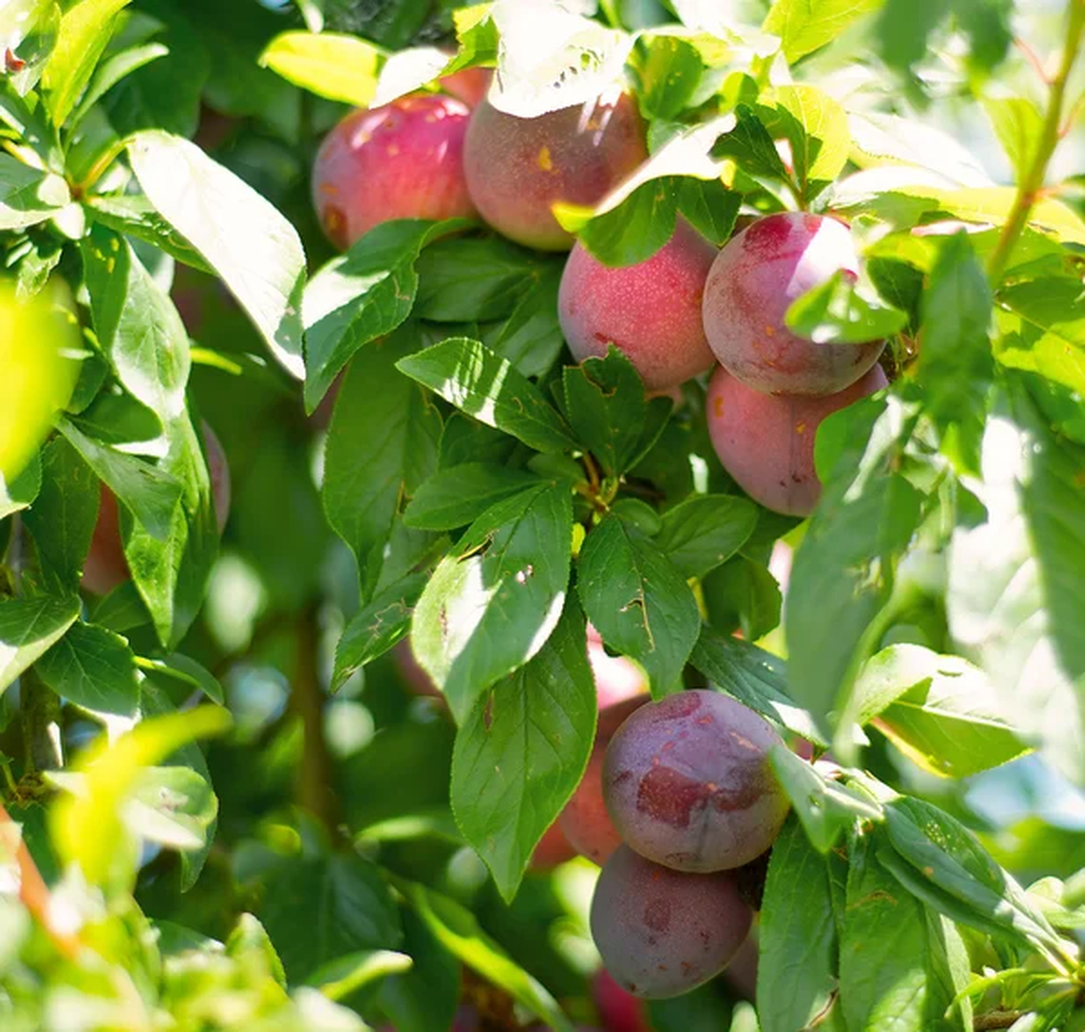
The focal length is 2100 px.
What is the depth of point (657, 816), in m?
0.542
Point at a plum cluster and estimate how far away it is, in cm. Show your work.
Position in the image: (639, 297)
Edges: (357, 112), (856, 400)
Size in pixels = sqrt((856 - 357)^2 + (400 - 112)^2) = 576 px
Real size: about 15.4 cm
Depth = focal length * real size / size in pixels = 2100 * 15.4 / 576 = 56.1 cm
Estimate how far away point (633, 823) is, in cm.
54.7
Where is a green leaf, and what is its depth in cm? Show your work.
Position in the image: (850, 557)
Edges: (814, 716), (883, 402)
Size in pixels = sqrt((883 - 814)^2 + (716 - 402)^2) = 321 px
Real size: about 6.9 cm
Depth = focal length * real size / size in pixels = 2100 * 6.9 / 321 = 45.1 cm
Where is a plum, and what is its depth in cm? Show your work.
Position in the image: (695, 783)
Edges: (632, 716), (760, 853)
Size in pixels = sqrt((760 - 632)^2 + (853 - 716)^2) = 187 px
Real size: about 4.9 cm
Depth = focal length * real size / size in pixels = 2100 * 4.9 / 187 = 55.0 cm
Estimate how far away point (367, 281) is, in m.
0.570
